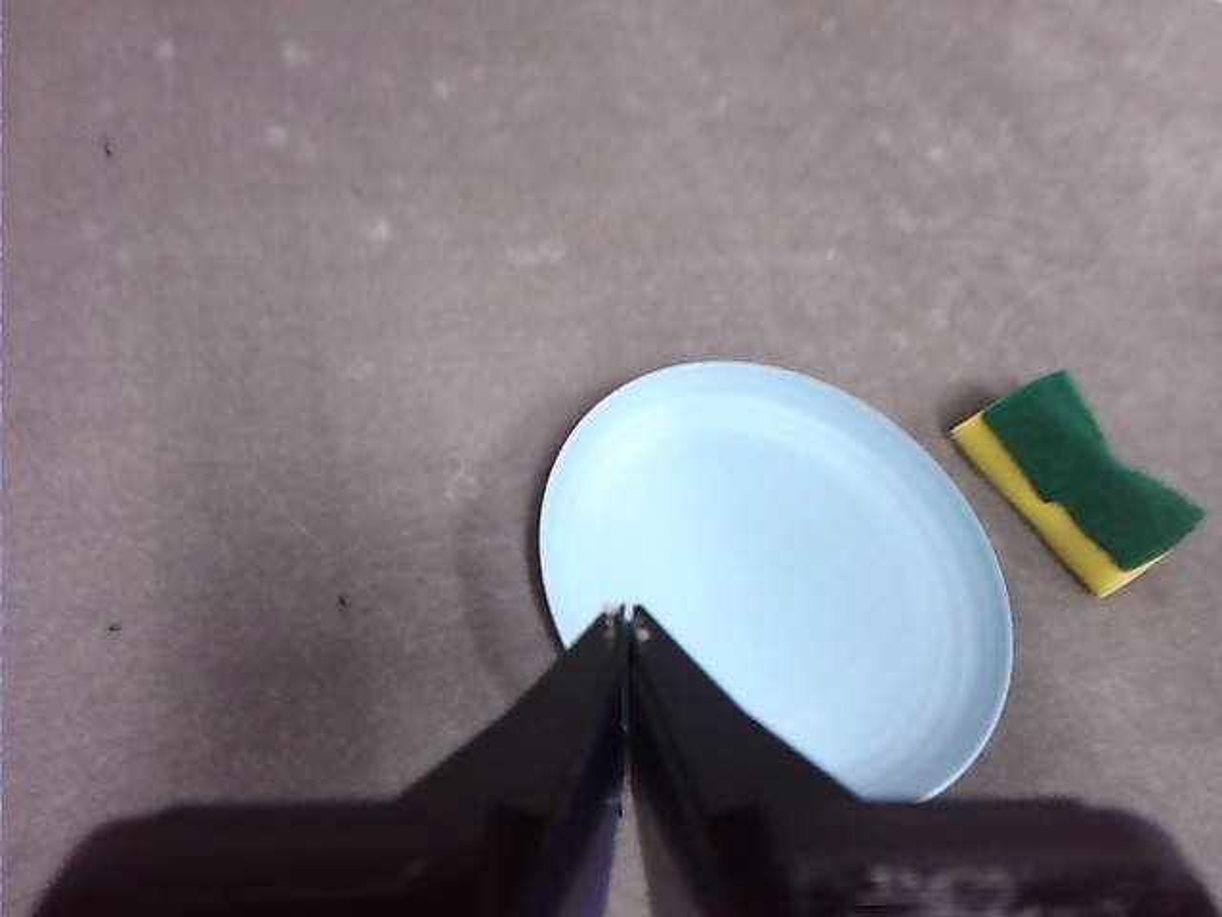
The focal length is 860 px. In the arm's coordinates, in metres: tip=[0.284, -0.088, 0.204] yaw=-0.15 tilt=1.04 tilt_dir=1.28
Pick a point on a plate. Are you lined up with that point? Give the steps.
Plate: pixel (776, 574)
Where the gripper would land if lowered vertically: (485, 906)
Offset right in the image: about 0.111 m
Offset up in the image: about 0.133 m
Image right, in the arm's axes = (cos(yaw), sin(yaw)) = (cos(-0.15), sin(-0.15)) = (0.989, -0.149)
Image up, in the arm's axes = (-sin(yaw), cos(yaw)) = (0.149, 0.989)
Move = offset right * image right + offset up * image up = 0.111 * (0.989, -0.149) + 0.133 * (0.149, 0.989) = (0.130, 0.115) m
Target = tip + move = (0.284, -0.088) + (0.130, 0.115) = (0.414, 0.027) m
Distance to move = sqrt(0.130^2 + 0.115^2) = 0.174 m
Lined up (within 0.02 m)? 0.174 >= 0.02, so no
